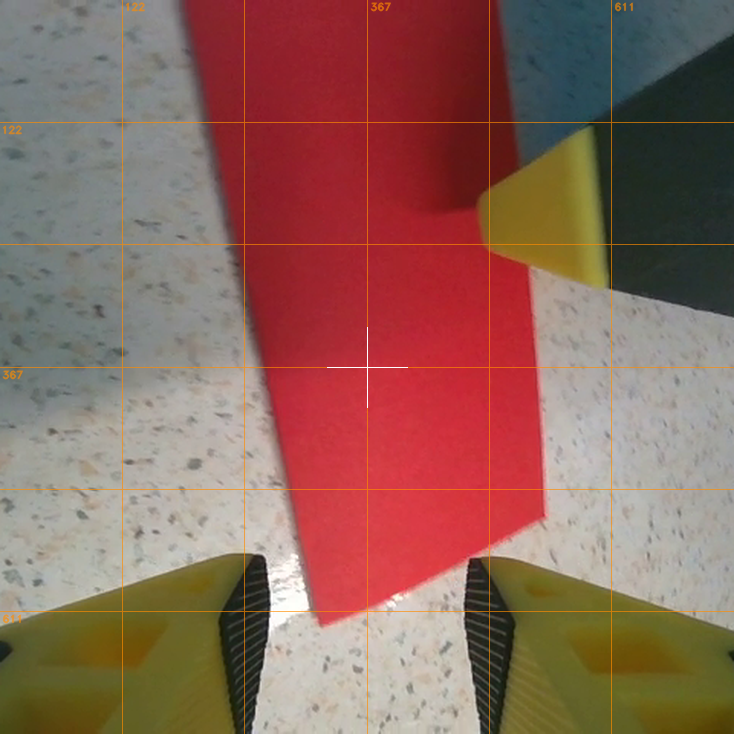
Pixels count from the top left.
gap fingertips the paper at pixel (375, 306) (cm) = 11.0
